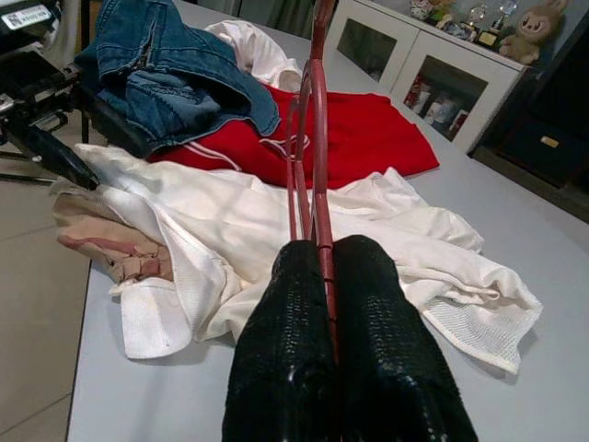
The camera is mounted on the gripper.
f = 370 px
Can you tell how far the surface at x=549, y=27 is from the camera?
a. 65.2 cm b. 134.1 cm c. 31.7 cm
b. 134.1 cm

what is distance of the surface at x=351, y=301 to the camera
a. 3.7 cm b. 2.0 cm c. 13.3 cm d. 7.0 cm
d. 7.0 cm

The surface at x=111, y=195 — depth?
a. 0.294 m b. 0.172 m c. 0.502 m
a. 0.294 m

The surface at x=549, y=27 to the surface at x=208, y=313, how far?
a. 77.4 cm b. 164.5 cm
b. 164.5 cm

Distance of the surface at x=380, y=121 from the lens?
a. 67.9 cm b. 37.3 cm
a. 67.9 cm

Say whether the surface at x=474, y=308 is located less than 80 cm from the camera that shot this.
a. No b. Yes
b. Yes

